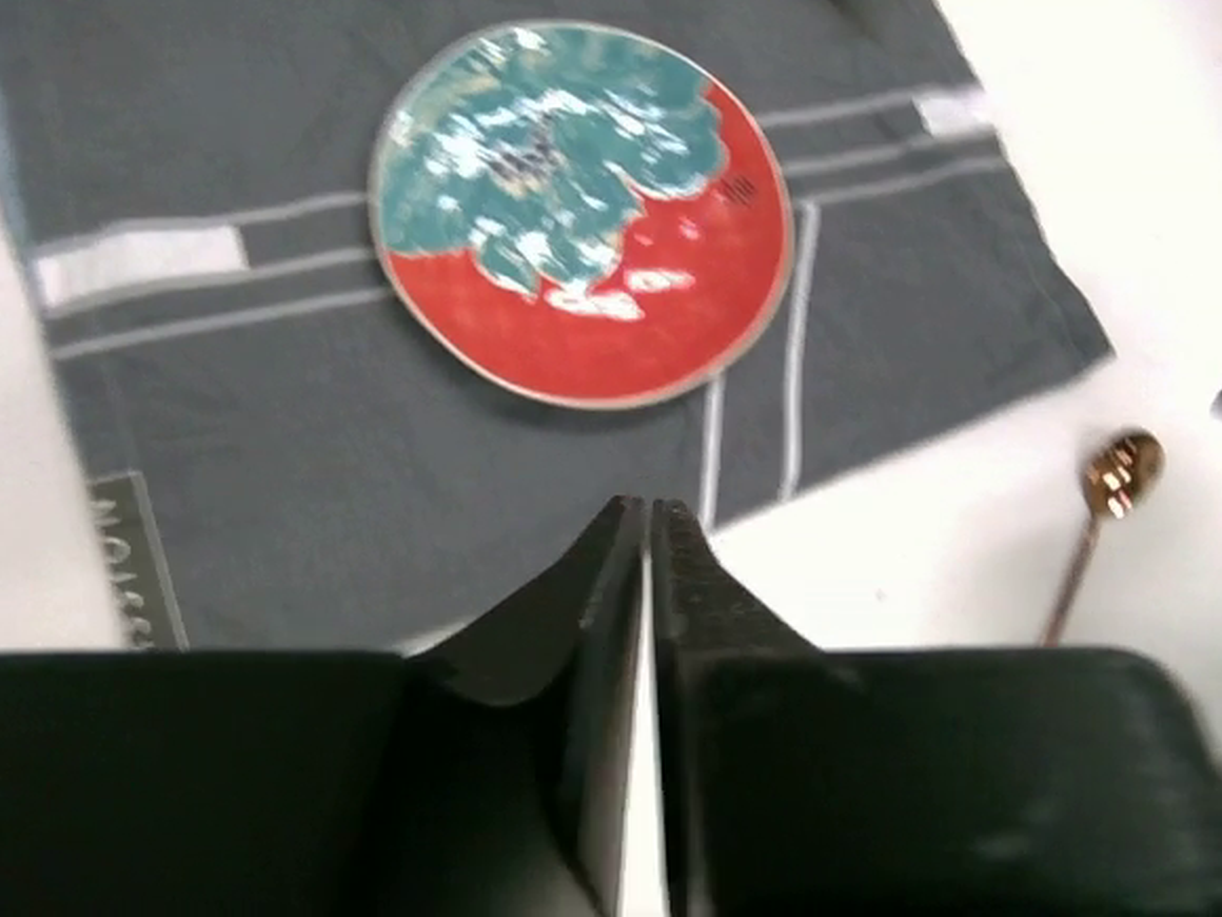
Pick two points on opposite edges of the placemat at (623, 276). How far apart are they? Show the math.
True size ≈ 55.9 cm
Edges: (30, 276), (1065, 276)
Size in pixels = 1065 - 30 = 1035 px
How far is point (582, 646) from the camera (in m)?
0.081
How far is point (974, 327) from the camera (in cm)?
49.2
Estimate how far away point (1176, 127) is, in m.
0.580
